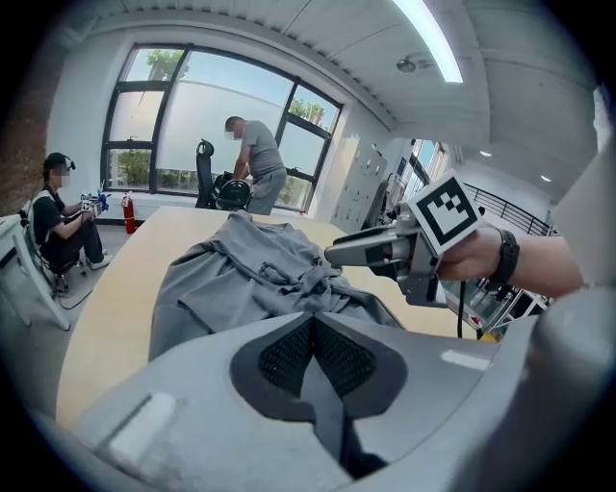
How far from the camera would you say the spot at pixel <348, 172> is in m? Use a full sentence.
Along the camera's viewing axis, the spot at pixel <348, 172> is 1.94 meters out.
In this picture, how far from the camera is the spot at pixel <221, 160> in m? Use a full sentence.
The spot at pixel <221, 160> appears at a camera distance of 1.72 meters.
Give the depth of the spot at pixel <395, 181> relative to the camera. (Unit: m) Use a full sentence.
The distance from the camera to the spot at pixel <395, 181> is 2.76 meters.
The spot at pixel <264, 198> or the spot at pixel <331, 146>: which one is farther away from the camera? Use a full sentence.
Between the spot at pixel <264, 198> and the spot at pixel <331, 146>, the more distant from the lens is the spot at pixel <331, 146>.
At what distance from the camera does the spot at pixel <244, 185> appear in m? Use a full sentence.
From the viewpoint of this photo, the spot at pixel <244, 185> is 1.30 meters away.
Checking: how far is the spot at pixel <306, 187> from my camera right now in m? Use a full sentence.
Looking through the camera, the spot at pixel <306, 187> is about 2.65 meters away.
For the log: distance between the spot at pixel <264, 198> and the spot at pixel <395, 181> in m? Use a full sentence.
The actual distance between the spot at pixel <264, 198> and the spot at pixel <395, 181> is close to 2.85 meters.
